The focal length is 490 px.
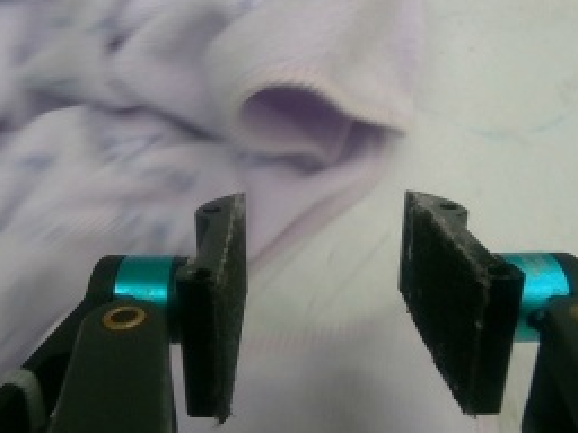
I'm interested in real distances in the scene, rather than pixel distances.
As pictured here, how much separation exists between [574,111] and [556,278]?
0.437 ft

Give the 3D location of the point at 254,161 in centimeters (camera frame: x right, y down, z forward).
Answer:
(-1.2, -1.8, 16.1)

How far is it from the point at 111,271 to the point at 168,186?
84mm

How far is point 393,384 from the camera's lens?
13.6 centimetres

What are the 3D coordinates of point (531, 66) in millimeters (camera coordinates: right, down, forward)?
(96, -59, 196)

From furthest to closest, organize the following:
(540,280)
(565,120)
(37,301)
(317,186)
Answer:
(565,120), (317,186), (37,301), (540,280)

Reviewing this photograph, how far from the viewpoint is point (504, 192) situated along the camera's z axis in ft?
0.548

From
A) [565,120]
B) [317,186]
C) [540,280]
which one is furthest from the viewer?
[565,120]

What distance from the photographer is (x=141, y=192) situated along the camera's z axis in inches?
6.27

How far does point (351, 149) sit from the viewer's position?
16.6 cm

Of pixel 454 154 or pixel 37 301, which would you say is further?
pixel 454 154

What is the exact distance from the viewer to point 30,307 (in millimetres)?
135

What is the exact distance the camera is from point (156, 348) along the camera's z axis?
6.3 centimetres

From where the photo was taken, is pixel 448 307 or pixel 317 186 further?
pixel 317 186

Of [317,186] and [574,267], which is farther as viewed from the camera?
[317,186]

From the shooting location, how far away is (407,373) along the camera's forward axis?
0.138 meters

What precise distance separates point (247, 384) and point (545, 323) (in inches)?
3.44

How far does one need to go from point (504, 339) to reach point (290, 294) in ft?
0.265

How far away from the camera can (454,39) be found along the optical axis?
205 millimetres

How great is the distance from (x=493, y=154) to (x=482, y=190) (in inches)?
0.65

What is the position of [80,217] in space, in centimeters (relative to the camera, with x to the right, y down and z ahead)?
(-6.7, 0.0, 15.6)

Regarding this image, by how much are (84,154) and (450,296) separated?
0.437 ft

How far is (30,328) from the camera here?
0.132 m
